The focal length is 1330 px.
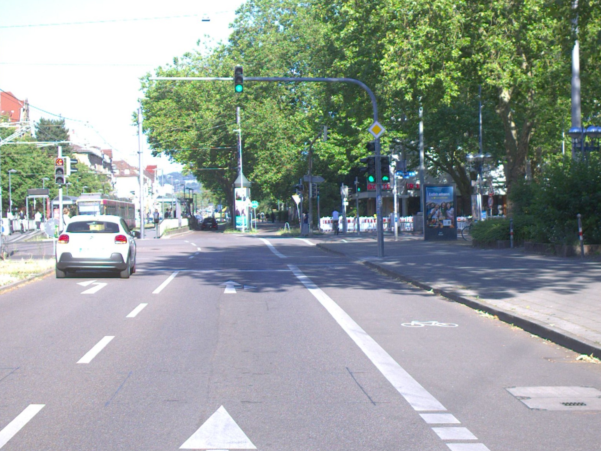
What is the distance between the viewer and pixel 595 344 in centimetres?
1545

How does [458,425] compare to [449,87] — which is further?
[449,87]

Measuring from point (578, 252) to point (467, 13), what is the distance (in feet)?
80.3

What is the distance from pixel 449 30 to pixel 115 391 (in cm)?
4164

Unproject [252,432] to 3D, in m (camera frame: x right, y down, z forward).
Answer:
(-0.36, 1.52, 9.91)

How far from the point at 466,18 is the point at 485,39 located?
7.22ft

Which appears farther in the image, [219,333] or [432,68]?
[432,68]

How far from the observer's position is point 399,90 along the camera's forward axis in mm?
55213

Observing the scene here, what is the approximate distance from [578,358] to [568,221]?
2138 centimetres

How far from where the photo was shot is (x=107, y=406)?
1112 cm

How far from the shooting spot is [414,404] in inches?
449

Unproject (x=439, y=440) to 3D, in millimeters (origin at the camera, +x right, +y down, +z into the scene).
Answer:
(988, 1521, 9509)

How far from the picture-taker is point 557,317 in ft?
62.9

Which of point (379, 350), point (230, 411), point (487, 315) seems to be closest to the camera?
point (230, 411)

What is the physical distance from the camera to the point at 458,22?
173ft

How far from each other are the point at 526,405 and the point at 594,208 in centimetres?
2500

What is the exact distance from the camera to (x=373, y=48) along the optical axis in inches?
2308

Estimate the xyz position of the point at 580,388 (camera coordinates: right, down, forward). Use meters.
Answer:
(2.64, 1.53, 12.57)

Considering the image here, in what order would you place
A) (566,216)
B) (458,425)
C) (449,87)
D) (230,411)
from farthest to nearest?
(449,87), (566,216), (230,411), (458,425)

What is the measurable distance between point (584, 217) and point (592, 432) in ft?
87.7

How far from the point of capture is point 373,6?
2209 inches

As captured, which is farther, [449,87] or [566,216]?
[449,87]

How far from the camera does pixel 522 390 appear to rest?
40.5 feet
